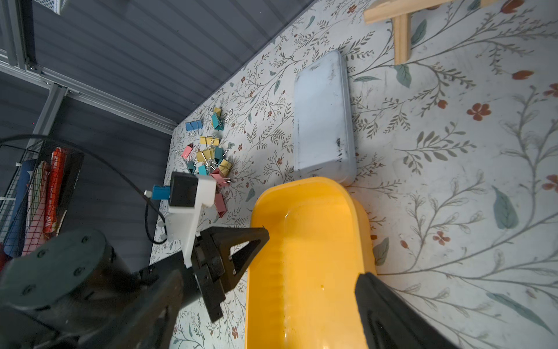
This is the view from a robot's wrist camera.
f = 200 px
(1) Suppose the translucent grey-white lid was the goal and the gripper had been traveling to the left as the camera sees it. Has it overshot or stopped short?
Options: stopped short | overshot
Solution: overshot
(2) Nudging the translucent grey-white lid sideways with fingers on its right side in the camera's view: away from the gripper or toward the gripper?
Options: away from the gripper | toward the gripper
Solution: toward the gripper
